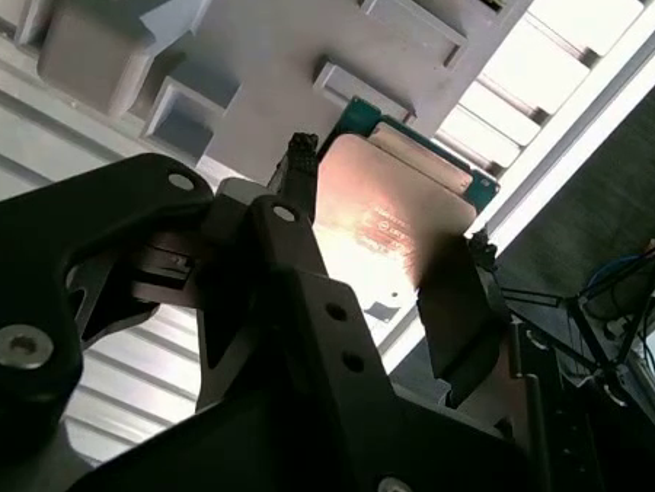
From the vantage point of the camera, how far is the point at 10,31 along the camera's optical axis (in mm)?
319

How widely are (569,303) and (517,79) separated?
1.099m

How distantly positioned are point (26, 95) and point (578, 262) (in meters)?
1.322

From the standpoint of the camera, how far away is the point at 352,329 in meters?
0.084

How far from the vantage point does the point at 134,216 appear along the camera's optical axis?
93 millimetres

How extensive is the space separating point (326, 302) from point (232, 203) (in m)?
0.037

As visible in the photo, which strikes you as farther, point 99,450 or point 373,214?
point 99,450

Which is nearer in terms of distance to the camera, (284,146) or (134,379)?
(284,146)

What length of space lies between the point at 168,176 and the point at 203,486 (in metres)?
0.060

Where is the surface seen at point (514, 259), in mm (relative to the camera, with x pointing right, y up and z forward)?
(456, -34, 1399)

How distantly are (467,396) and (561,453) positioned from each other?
0.040m

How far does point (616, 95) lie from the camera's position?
326 mm

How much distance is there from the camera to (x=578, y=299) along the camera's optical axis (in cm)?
129.7

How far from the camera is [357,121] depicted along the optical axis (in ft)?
0.444

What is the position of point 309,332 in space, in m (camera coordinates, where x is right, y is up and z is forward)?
(-0.002, -0.012, 0.079)

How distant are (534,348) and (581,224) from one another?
4.429 ft

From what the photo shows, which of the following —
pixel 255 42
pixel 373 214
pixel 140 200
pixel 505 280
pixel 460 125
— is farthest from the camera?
pixel 505 280

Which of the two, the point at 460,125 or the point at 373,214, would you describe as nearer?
the point at 373,214

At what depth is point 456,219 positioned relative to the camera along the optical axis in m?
0.145

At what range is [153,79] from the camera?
1.066 ft

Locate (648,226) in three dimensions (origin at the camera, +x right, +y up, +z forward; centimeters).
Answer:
(75.1, 4.6, 133.2)

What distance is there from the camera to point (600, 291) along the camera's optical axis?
4.169ft

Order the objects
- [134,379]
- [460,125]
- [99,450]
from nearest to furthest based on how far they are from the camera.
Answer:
[460,125], [134,379], [99,450]
